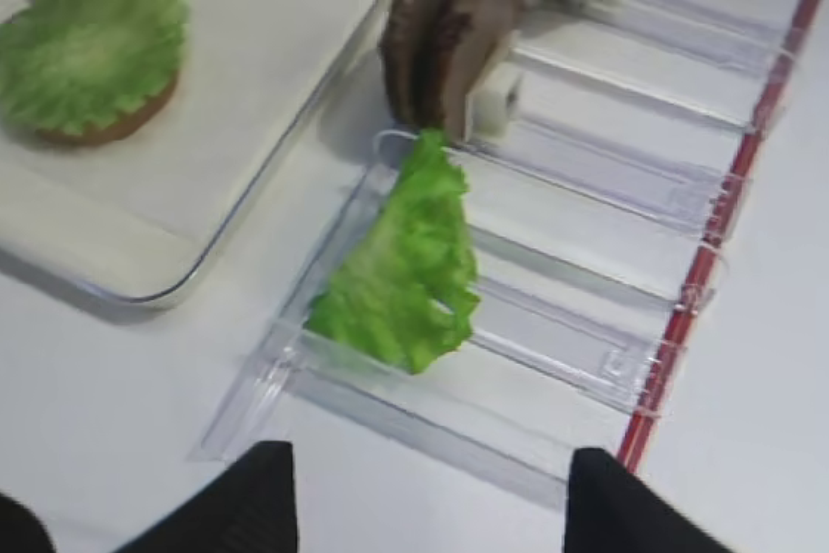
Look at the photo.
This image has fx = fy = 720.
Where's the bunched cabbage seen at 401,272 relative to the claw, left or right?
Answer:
Left
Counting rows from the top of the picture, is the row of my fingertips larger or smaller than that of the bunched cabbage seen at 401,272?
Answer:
Larger
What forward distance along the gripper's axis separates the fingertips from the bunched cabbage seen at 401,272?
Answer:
About 183 mm
